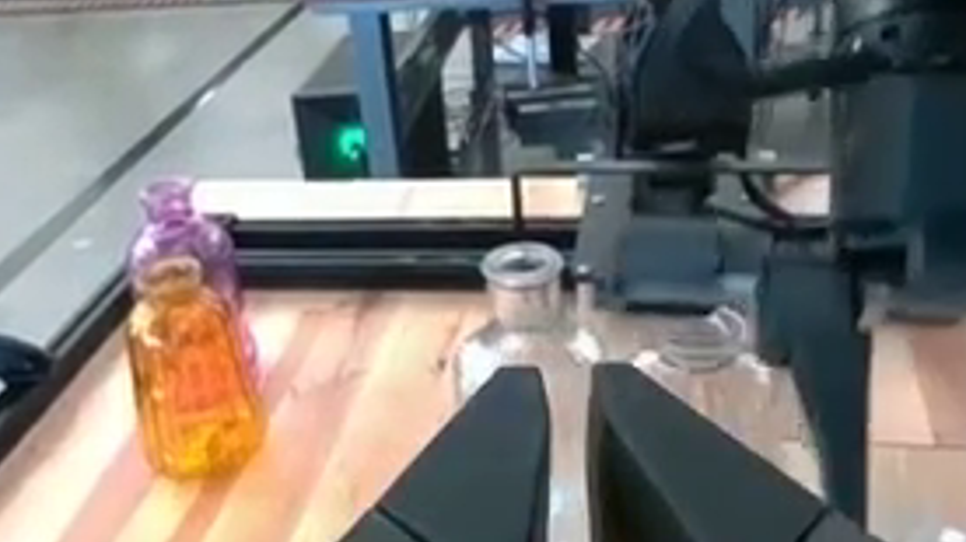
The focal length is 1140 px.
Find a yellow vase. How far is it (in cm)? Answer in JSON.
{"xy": [197, 400], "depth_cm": 58.8}
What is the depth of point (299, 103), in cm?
244.6
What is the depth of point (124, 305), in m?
0.771
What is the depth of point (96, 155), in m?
3.827
